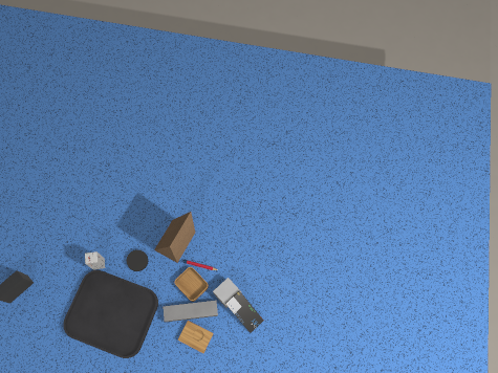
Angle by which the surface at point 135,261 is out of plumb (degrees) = 90
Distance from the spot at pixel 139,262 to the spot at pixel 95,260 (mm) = 114
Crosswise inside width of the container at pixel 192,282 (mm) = 55
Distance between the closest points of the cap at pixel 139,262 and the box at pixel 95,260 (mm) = 55
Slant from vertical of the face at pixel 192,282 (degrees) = 90
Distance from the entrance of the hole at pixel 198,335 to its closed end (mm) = 4
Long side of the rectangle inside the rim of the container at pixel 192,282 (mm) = 65
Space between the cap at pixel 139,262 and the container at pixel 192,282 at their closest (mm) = 83
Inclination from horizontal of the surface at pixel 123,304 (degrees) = 0
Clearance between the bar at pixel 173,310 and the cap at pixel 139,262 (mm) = 108
